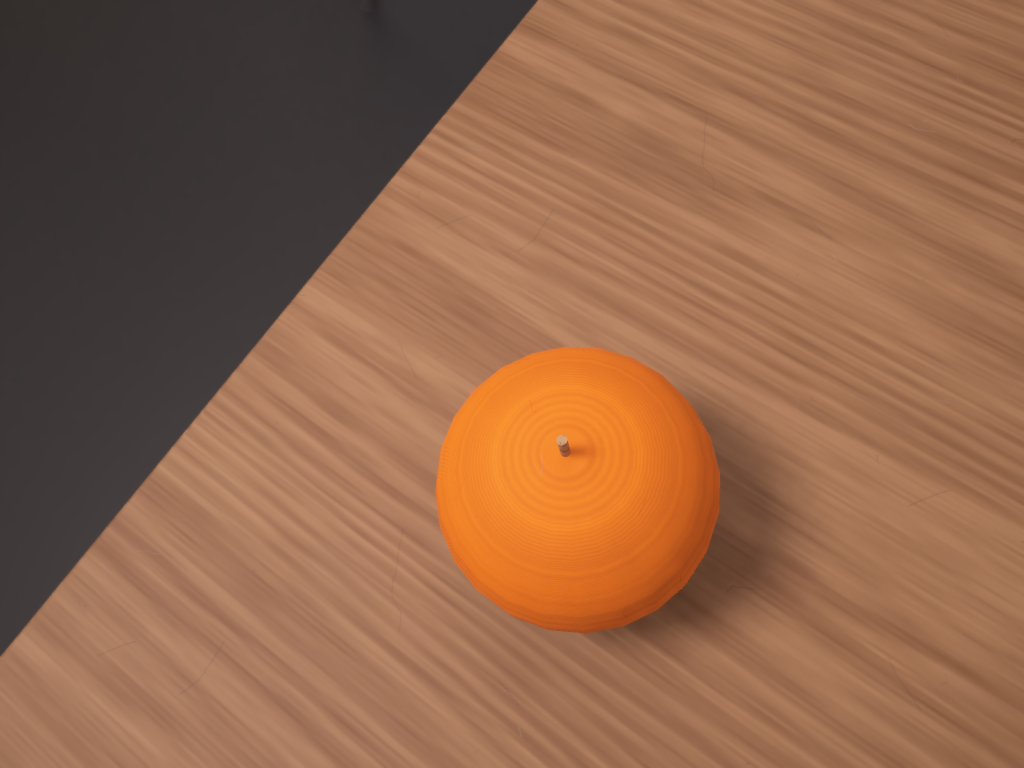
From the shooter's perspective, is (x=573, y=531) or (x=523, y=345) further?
(x=523, y=345)

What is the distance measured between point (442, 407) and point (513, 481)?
0.292ft

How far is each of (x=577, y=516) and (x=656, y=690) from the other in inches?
3.18

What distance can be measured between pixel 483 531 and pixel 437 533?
2.70 inches

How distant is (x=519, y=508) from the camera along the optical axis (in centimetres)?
21.2

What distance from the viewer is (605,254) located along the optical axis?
1.013 feet

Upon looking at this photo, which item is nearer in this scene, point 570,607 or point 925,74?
point 570,607

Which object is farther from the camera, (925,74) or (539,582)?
(925,74)

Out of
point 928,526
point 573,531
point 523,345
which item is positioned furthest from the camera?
point 523,345

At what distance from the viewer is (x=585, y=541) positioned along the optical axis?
209 millimetres

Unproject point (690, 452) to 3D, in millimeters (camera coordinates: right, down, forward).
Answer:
(44, 17, 220)

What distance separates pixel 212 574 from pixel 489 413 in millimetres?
125

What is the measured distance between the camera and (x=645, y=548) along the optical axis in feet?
0.695

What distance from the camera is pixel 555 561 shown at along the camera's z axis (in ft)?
0.691

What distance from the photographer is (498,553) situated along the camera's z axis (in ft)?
0.710

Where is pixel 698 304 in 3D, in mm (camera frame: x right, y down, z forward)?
(63, -27, 298)

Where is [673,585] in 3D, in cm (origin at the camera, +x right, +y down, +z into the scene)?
(4.1, 5.1, 22.4)

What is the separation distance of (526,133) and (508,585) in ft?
0.596

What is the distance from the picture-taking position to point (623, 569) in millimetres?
212

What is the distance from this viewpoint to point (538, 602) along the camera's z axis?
0.219 metres

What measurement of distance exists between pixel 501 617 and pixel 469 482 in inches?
2.74

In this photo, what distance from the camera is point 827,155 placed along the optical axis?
0.310 meters

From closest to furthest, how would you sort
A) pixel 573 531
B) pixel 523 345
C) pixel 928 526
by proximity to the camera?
pixel 573 531, pixel 928 526, pixel 523 345
